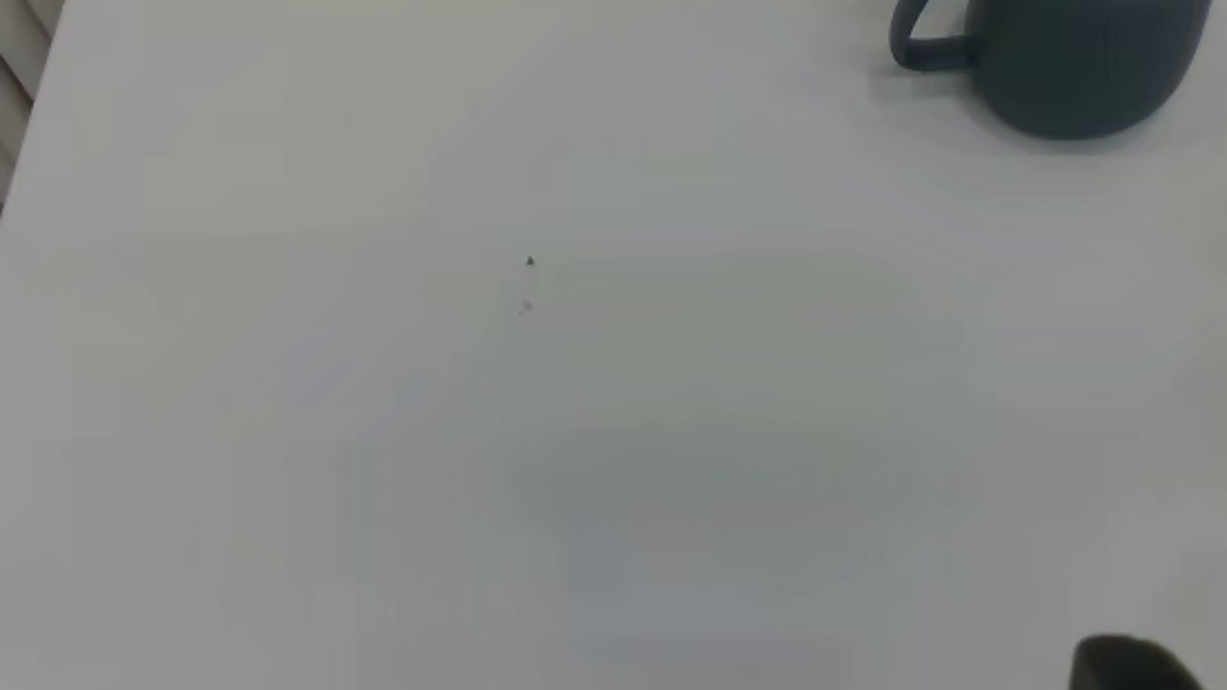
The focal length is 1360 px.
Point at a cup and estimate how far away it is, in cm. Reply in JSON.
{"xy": [1103, 16], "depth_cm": 50.4}
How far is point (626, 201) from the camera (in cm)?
56.0
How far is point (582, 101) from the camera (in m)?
0.583
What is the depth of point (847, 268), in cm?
54.5
